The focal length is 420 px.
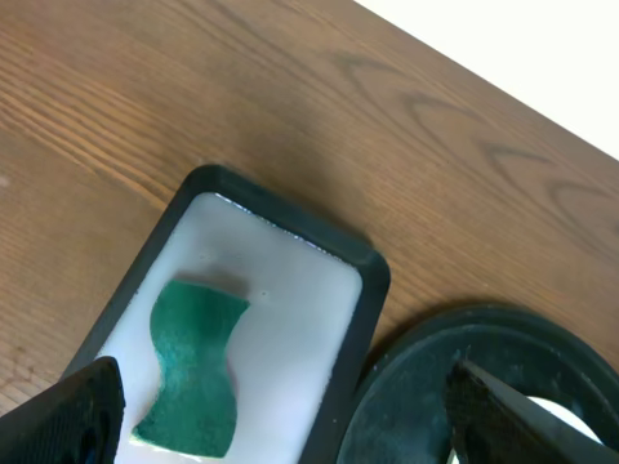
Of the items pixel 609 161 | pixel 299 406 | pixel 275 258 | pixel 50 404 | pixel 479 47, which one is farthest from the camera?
pixel 609 161

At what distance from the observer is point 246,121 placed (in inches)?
15.89

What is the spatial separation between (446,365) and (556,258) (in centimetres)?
19.4

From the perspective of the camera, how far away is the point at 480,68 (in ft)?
1.706

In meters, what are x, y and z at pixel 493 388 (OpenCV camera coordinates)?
(0.034, 0.029, 0.079)

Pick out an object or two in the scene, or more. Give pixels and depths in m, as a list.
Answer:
- green sponge [191, 367]: 0.292 m

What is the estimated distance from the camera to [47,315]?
0.296 meters

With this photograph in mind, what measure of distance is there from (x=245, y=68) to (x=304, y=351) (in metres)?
0.282

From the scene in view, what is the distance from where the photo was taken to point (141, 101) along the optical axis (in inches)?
14.76

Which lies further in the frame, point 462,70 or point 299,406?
point 462,70

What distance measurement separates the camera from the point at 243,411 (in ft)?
1.039

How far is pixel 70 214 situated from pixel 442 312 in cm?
34.0

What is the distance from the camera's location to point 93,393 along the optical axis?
0.260ft

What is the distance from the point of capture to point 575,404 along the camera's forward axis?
41.4 cm

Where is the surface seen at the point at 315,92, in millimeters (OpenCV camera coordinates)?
(5, -147, 442)

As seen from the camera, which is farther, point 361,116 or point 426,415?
point 361,116

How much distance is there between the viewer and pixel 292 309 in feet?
1.163

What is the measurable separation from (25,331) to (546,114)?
60.6cm
